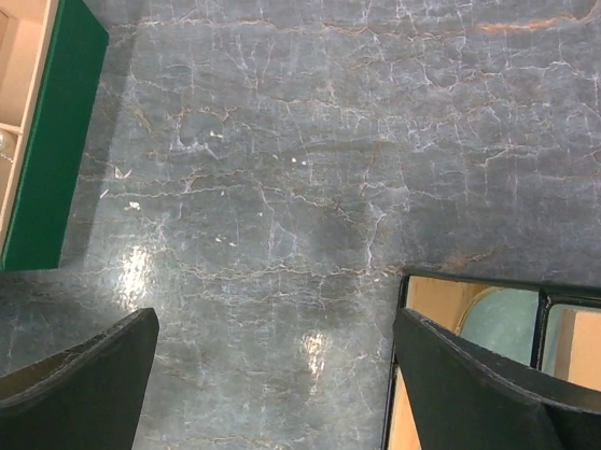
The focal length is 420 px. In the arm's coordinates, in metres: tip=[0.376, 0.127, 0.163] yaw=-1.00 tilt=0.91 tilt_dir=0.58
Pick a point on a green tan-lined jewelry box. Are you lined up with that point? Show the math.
Green tan-lined jewelry box: pixel (19, 61)
Spot straight below the gripper: (278, 297)
Offset right in the image ≈ -0.180 m
Offset up in the image ≈ 0.167 m
Image right, in the arm's axes = (cos(yaw), sin(yaw)) = (cos(-1.00), sin(-1.00)) = (0.540, -0.841)
Image up, in the arm's axes = (-sin(yaw), cos(yaw)) = (0.841, 0.540)
Move = offset right × image right + offset up × image up = -0.180 × (0.540, -0.841) + 0.167 × (0.841, 0.540) = (0.043, 0.242) m
New position = tip + move = (0.376, 0.127) + (0.043, 0.242) = (0.419, 0.369) m
Distance to move = √(0.043² + 0.242²) = 0.246 m
Lined up (within 0.02 m)? 0.246 ≥ 0.02, so no
